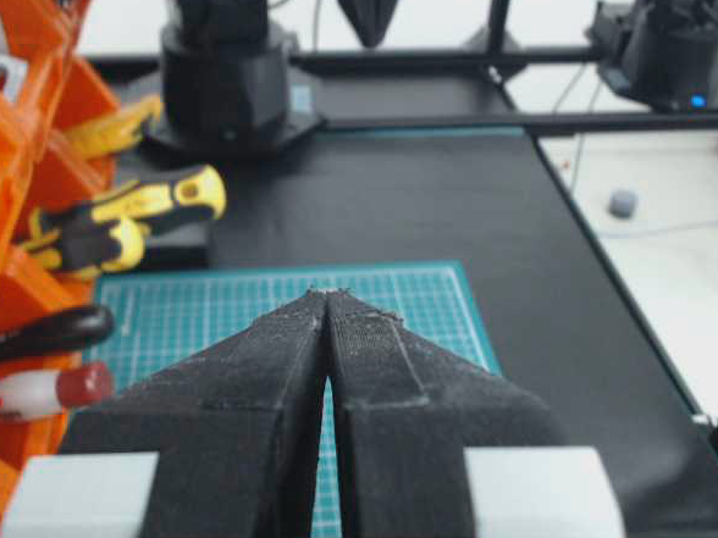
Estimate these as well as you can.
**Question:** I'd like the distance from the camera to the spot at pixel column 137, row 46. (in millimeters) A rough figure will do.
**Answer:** about 1818 mm

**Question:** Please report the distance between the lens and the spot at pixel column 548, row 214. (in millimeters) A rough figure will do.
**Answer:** about 701 mm

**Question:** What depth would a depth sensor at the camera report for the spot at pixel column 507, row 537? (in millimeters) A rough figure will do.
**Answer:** about 65 mm

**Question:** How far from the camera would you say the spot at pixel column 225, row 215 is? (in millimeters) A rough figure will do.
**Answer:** about 668 mm

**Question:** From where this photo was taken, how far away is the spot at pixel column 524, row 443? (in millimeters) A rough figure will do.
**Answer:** about 74 mm

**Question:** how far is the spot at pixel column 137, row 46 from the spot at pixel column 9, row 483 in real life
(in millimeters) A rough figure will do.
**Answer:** about 1711 mm

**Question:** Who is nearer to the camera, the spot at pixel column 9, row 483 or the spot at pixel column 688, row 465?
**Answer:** the spot at pixel column 9, row 483

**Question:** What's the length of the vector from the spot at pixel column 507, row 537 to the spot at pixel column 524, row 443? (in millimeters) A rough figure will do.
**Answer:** about 11 mm

